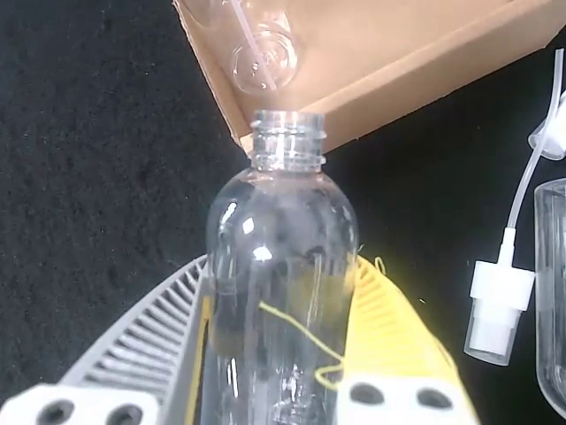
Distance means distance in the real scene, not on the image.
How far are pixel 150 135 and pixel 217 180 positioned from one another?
0.06m

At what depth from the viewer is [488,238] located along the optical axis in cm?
19.5

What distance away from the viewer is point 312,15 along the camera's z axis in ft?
0.80

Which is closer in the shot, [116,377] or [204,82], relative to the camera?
[116,377]

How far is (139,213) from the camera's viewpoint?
0.801 ft

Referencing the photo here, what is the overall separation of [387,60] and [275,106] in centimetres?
6.8

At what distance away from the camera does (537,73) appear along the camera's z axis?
208 mm

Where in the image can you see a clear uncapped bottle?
(283, 229)

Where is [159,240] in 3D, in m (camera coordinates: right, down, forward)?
(-0.067, 0.020, 0.237)

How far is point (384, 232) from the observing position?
208 millimetres

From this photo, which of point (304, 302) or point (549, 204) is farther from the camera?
point (549, 204)

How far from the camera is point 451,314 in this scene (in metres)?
0.19

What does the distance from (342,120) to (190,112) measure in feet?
0.36

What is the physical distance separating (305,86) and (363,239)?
0.311 feet

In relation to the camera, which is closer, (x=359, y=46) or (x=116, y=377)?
(x=116, y=377)

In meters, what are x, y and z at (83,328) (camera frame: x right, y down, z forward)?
(-0.111, 0.071, 0.236)

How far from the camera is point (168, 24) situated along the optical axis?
0.884ft

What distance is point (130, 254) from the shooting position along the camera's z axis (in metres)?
0.24
